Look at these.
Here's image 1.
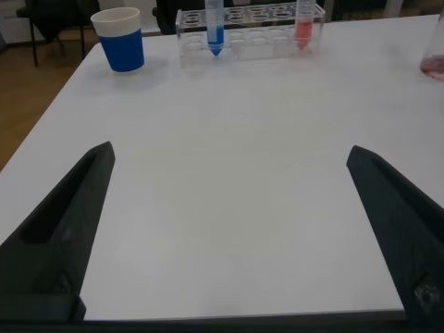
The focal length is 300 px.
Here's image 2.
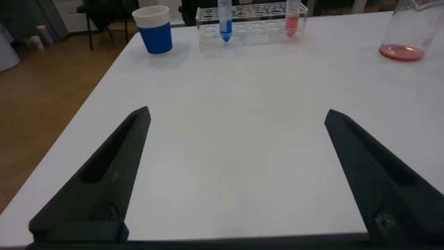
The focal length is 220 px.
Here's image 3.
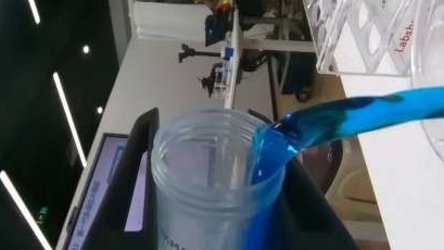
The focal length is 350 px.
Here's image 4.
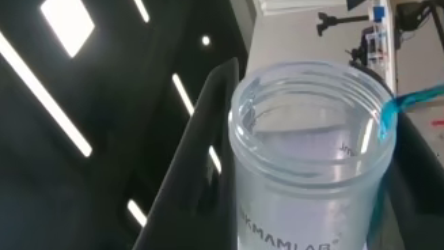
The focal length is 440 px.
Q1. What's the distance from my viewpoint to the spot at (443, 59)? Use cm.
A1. ~409.9 cm

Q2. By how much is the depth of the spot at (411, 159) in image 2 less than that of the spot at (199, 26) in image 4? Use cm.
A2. 547.4 cm

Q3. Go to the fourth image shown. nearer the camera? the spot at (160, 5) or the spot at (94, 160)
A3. the spot at (94, 160)

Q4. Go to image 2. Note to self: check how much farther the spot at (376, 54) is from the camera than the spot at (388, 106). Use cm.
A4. ~11.5 cm

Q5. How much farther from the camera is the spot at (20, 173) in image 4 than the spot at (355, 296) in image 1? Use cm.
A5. 324.7 cm

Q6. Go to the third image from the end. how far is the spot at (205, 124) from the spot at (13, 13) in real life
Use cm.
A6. ~329.0 cm

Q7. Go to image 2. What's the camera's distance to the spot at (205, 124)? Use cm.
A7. ~33.1 cm

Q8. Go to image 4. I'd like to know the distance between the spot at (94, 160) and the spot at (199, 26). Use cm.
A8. ~240.5 cm

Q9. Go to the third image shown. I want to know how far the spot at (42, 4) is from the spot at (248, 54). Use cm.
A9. ~297.0 cm

